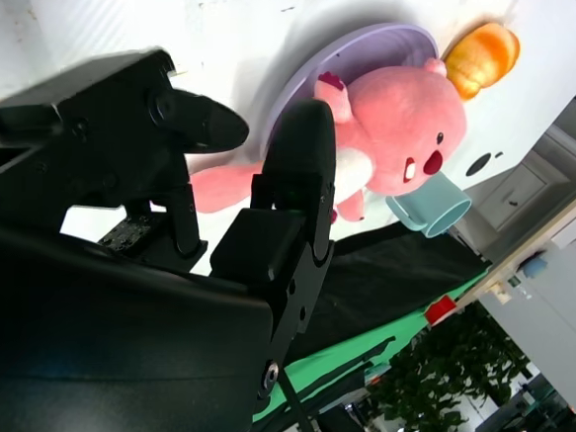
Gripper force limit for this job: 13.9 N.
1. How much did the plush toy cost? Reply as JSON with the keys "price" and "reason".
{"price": null, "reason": "The photo doesn't show what the toy cost, so I can't tell."}
2. Okay, how far behind the plate located at column 361, row 53 does the spot at pixel column 565, row 315 sit? Reply in plain English.
The depth of the spot at pixel column 565, row 315 exceeds that of the plate located at column 361, row 53 by 67.4 in.
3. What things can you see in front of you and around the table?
I can see a pink plush toy, a purple plate, a bread roll, a light teal cup, a white table, a black gripper and some green leaves.
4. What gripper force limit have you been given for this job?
My gripper force limit for this job is 13.9 N.
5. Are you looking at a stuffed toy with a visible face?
Yes, it has a face.
6. Between the doll located at column 400, row 138 and the spot at pixel column 293, row 68, how far is it? Reply in plain English.
Between the spot at pixel column 293, row 68 and the doll located at column 400, row 138, the distance is 4.3 in.
